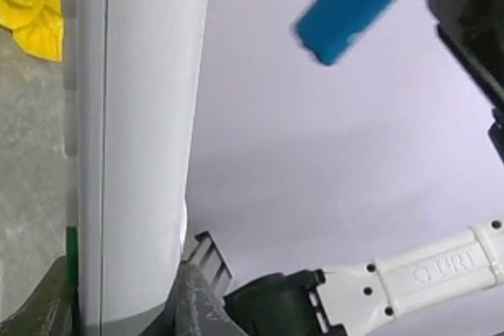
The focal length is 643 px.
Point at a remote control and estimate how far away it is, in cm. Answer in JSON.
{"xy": [140, 48], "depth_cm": 8.4}
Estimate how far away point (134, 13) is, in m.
0.081
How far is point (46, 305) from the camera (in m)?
0.111
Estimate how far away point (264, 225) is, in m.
0.825
